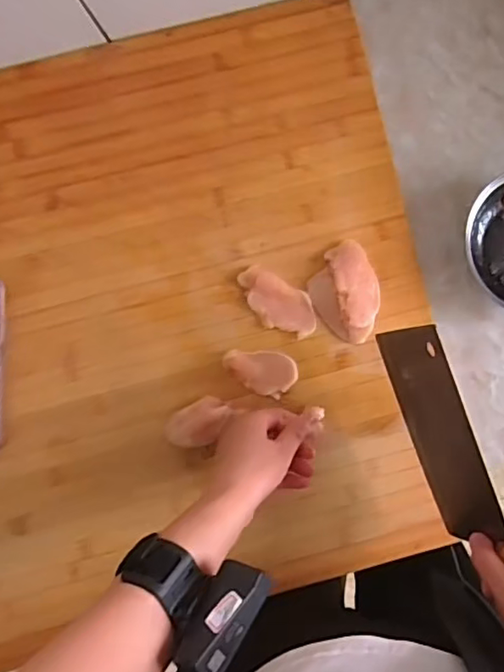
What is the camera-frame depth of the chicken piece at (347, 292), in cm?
55.4
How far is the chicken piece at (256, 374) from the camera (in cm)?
55.4
